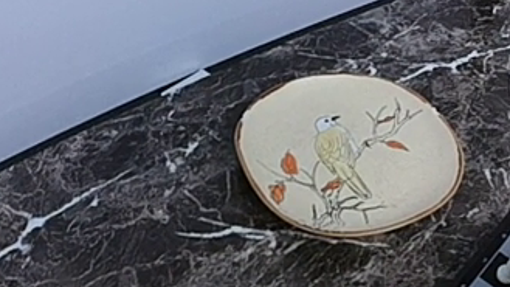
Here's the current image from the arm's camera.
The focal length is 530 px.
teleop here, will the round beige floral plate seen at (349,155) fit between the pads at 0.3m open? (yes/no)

yes

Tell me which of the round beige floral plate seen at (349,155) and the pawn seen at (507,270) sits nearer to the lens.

pawn

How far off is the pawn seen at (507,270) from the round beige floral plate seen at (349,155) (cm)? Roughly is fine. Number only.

17

